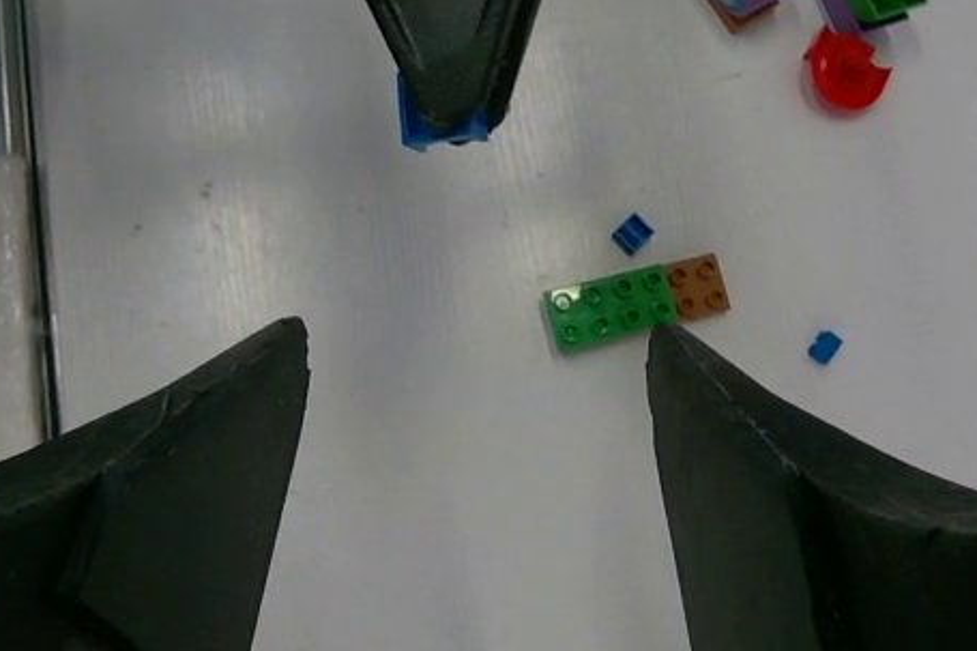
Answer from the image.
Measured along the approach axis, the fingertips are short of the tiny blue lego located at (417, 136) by 4.5cm.
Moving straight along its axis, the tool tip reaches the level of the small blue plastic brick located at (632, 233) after 20.8cm.
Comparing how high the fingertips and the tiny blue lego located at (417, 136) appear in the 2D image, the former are lower.
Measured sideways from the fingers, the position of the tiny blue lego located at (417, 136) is 1.3cm left.
